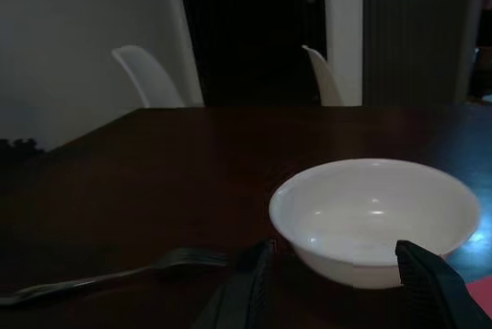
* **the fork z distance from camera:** 29 centimeters
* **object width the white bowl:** 13 centimeters
